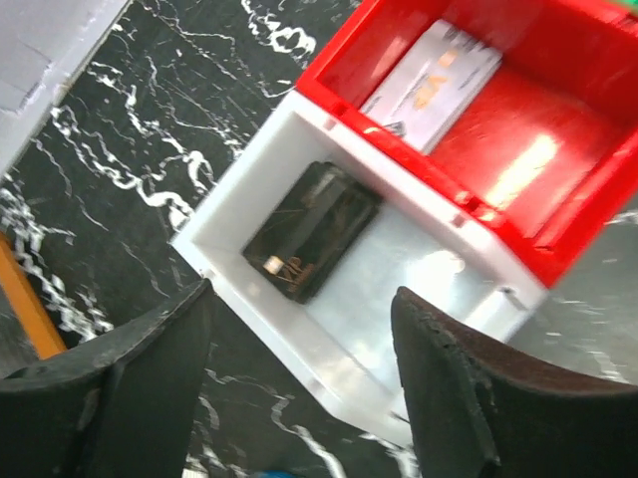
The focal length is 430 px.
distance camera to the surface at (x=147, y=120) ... 15.2 inches
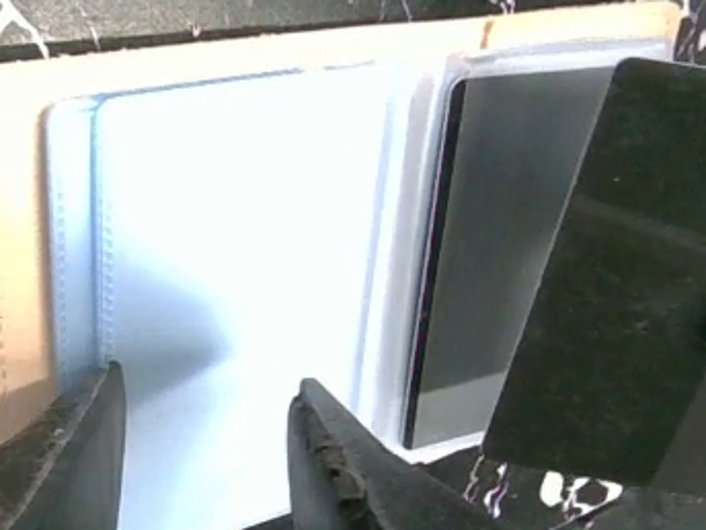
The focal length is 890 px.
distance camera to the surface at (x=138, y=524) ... 6.5 inches
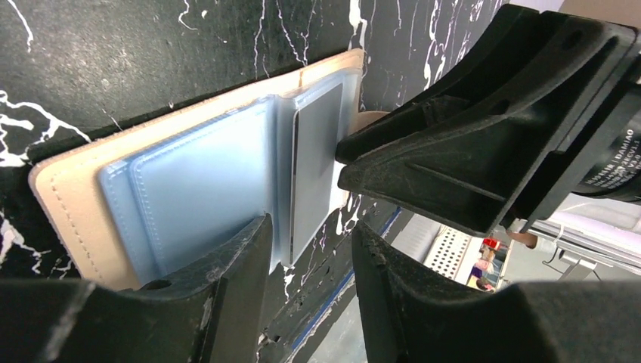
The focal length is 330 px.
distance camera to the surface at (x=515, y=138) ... 5.7 inches
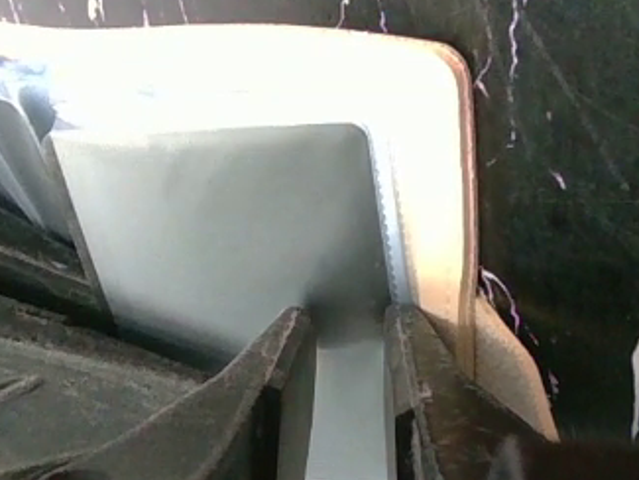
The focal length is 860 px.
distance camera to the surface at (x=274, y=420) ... 4.5 inches
